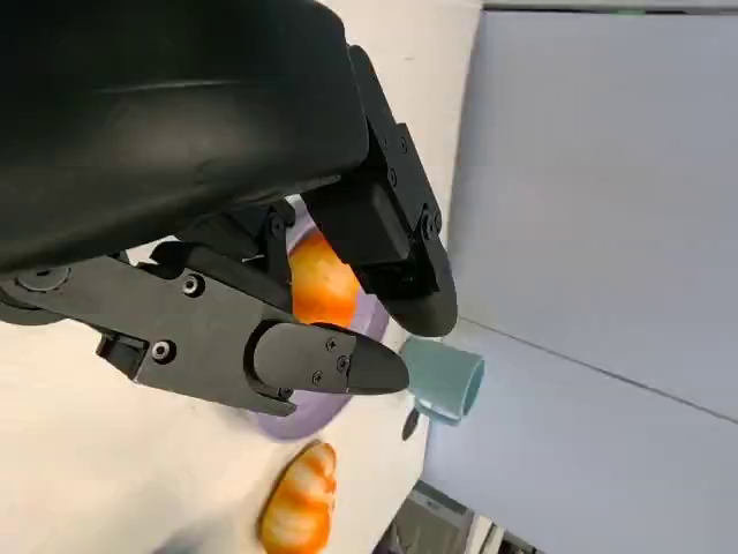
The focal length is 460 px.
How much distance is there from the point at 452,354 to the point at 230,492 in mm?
308

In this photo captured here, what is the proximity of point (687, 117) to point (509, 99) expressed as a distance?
0.184 meters

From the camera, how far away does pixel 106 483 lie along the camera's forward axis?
25.4cm

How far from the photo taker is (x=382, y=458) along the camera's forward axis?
2.161ft

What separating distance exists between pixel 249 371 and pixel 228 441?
10.56 inches

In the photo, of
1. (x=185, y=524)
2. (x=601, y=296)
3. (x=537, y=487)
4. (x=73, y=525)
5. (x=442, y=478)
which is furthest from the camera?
(x=442, y=478)

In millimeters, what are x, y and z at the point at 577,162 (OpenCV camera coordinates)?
(231, -134, 517)

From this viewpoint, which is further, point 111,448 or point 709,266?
point 709,266

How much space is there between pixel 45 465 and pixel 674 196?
1.864 ft

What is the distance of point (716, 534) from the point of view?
0.574 meters

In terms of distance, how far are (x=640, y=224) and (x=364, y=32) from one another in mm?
363

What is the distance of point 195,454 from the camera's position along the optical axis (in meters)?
0.313

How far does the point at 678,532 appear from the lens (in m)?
0.606

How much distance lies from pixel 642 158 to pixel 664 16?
0.436 ft

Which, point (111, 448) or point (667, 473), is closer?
point (111, 448)

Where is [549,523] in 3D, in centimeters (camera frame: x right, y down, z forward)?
(28.8, 40.6, 74.5)

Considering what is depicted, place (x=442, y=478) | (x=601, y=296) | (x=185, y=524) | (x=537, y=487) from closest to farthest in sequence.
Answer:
(x=185, y=524)
(x=601, y=296)
(x=537, y=487)
(x=442, y=478)

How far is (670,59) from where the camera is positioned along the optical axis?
0.436m

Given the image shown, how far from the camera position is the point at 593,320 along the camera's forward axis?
0.572 m

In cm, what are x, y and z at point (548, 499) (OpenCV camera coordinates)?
(27.9, 35.6, 72.6)

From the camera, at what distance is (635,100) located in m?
0.463

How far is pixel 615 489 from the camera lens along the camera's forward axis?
64.2 cm

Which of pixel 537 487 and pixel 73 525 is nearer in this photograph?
pixel 73 525
